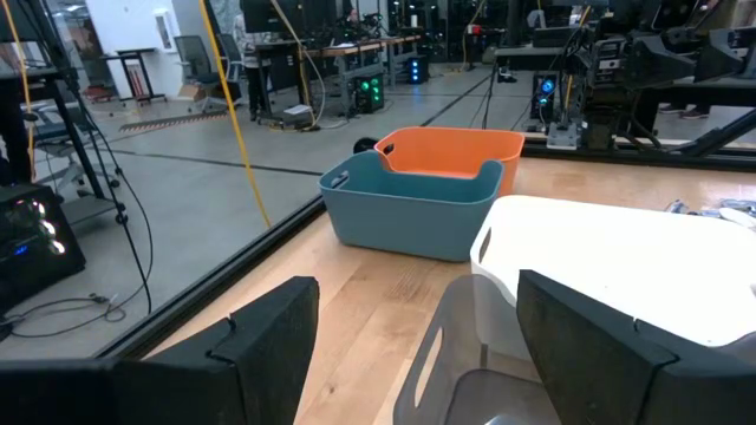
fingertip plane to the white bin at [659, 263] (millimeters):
207
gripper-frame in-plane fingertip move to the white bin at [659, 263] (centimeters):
24 right, then 10 down
